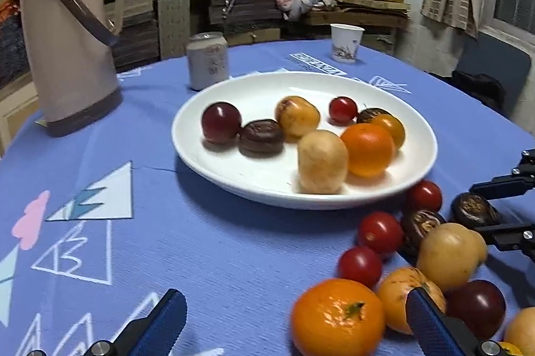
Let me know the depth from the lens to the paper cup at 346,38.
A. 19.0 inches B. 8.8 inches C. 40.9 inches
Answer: A
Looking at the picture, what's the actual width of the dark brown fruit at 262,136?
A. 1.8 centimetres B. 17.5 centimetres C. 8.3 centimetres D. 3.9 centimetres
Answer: D
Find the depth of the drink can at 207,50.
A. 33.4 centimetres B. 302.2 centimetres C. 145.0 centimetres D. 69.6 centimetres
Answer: A
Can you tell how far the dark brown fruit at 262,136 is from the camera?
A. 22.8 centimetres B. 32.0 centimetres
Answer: A
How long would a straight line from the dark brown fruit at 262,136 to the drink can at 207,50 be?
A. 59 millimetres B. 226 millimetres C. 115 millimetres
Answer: B
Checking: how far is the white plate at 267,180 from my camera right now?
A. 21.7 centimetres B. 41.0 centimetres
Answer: A
